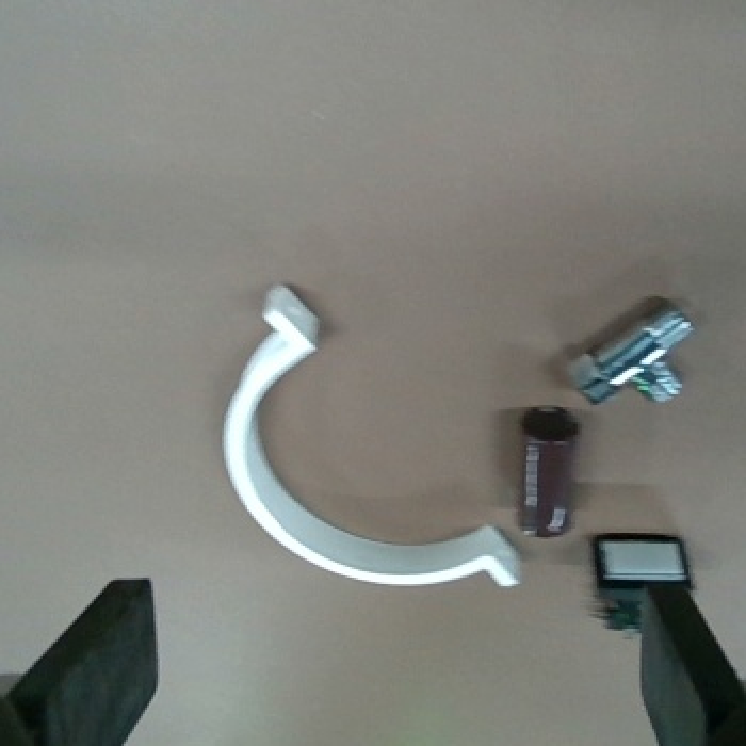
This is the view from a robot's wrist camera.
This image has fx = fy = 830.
1. If a vertical line swept across the image from right to left, which would it hit last: the silver metal fitting at 631,354 or the white curved plastic clip at 288,516?
The white curved plastic clip
2. Suppose something hits the silver metal fitting at 631,354 on the side opposite the white curved plastic clip at 288,516. Does the silver metal fitting at 631,354 move left or right in the image?
Left
3. Which way should the camera pan to push the small brown cylinder at 548,474 out of the frame as quickly as possible: left or right?
Left
